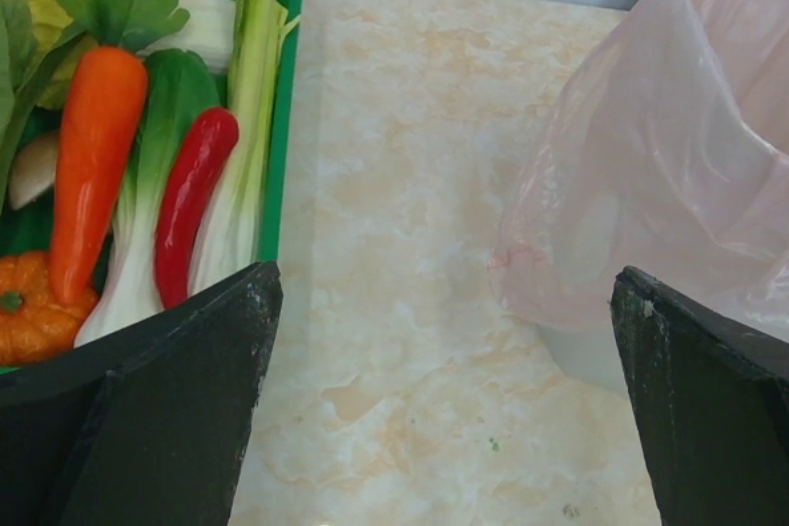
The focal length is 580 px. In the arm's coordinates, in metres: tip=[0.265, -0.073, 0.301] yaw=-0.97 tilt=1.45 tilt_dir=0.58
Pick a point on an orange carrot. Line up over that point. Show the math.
Orange carrot: at (108, 89)
Where the gripper would land: (351, 466)
Gap right in the picture ~ -0.185 m
Gap up in the picture ~ 0.202 m
Picture right, in the arm's axes = (cos(yaw), sin(yaw)) = (cos(-0.97), sin(-0.97)) = (0.565, -0.825)
Picture up, in the arm's axes = (-sin(yaw), cos(yaw)) = (0.825, 0.565)
Move = gap right * picture right + gap up * picture up = -0.185 * (0.565, -0.825) + 0.202 * (0.825, 0.565) = (0.062, 0.267) m
Goal = tip + move = (0.265, -0.073) + (0.062, 0.267) = (0.327, 0.194) m
Distance to move = sqrt(0.062**2 + 0.267**2) = 0.274 m
Already lined up (within 0.02 m)? 0.274 >= 0.02, so no
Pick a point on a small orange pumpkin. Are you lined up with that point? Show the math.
Small orange pumpkin: at (9, 326)
Where the gripper would land: (351, 466)
Gap right in the picture ~ -0.207 m
Gap up in the picture ~ 0.056 m
Picture right, in the arm's axes = (cos(yaw), sin(yaw)) = (cos(-0.97), sin(-0.97)) = (0.565, -0.825)
Picture up, in the arm's axes = (-sin(yaw), cos(yaw)) = (0.825, 0.565)
Move = gap right * picture right + gap up * picture up = -0.207 * (0.565, -0.825) + 0.056 * (0.825, 0.565) = (-0.071, 0.202) m
Goal = tip + move = (0.265, -0.073) + (-0.071, 0.202) = (0.194, 0.129) m
Distance to move = sqrt((-0.071)**2 + 0.202**2) = 0.214 m
Lined up (within 0.02 m)? 0.214 >= 0.02, so no
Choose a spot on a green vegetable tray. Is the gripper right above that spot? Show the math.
Green vegetable tray: at (25, 225)
Where the gripper would land: (351, 466)
Gap right in the picture ~ -0.241 m
Gap up in the picture ~ 0.140 m
Picture right, in the arm's axes = (cos(yaw), sin(yaw)) = (cos(-0.97), sin(-0.97)) = (0.565, -0.825)
Picture up, in the arm's axes = (-sin(yaw), cos(yaw)) = (0.825, 0.565)
Move = gap right * picture right + gap up * picture up = -0.241 * (0.565, -0.825) + 0.140 * (0.825, 0.565) = (-0.021, 0.278) m
Goal = tip + move = (0.265, -0.073) + (-0.021, 0.278) = (0.244, 0.205) m
Distance to move = sqrt((-0.021)**2 + 0.278**2) = 0.279 m
Lined up (within 0.02 m)? 0.279 >= 0.02, so no
